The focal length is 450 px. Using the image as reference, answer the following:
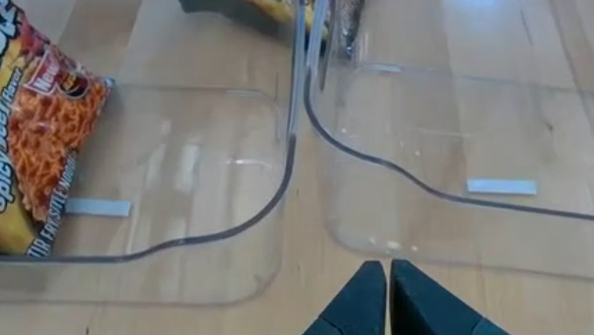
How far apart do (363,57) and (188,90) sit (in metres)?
0.126

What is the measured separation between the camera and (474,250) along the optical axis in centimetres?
25.3

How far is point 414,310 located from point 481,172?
0.753ft

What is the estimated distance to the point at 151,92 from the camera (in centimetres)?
31.5

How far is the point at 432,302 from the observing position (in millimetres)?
78

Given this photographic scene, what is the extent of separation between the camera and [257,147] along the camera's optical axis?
292 millimetres

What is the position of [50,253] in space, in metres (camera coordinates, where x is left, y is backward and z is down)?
(0.131, -0.251, 0.046)

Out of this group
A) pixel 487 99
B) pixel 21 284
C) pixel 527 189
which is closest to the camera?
pixel 21 284

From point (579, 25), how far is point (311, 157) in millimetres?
259

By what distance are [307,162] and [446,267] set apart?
0.106 meters

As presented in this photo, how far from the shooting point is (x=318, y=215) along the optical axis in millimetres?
266

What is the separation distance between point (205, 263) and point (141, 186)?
0.064m

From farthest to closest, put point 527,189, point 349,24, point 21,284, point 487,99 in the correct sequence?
point 349,24
point 487,99
point 527,189
point 21,284

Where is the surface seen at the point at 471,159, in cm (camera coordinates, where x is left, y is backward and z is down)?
(-11.5, -28.7, -0.5)

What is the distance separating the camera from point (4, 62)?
0.233m

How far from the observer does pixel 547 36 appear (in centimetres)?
35.0

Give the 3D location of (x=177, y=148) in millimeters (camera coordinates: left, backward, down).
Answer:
(73, -291, -11)

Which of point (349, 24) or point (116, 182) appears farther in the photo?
point (349, 24)

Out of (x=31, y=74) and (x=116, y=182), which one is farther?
(x=116, y=182)

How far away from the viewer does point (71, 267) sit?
250mm

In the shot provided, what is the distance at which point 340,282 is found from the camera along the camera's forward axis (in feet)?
0.801

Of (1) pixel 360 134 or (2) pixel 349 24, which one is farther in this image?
(2) pixel 349 24

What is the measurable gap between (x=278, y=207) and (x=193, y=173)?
0.057 m
